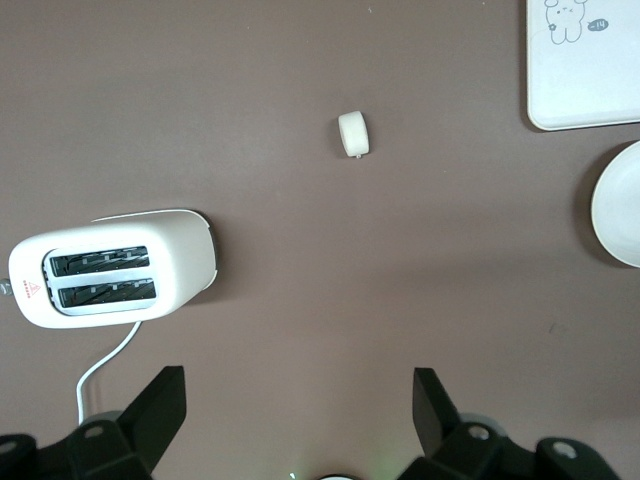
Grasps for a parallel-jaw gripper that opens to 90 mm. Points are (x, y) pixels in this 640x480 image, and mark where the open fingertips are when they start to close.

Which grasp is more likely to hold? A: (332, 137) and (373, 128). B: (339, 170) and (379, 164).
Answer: A

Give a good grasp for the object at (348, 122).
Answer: [[335, 140], [372, 131]]

